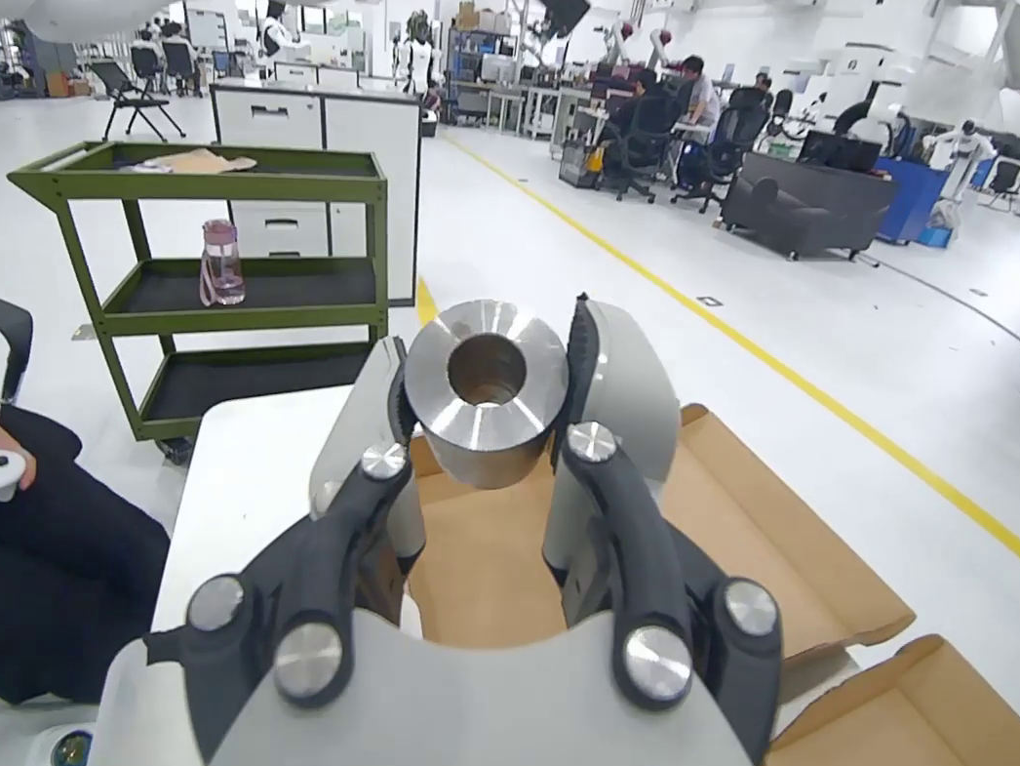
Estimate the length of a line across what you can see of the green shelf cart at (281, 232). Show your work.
Actual size ~ 70.6 cm
Edge pixels: (91, 317), (385, 186)
Apparent size = sqrt((385 - 91)**2 + (317 - 186)**2) = 322 px
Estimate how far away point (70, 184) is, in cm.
84.9
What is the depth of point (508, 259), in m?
2.507
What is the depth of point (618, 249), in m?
2.780
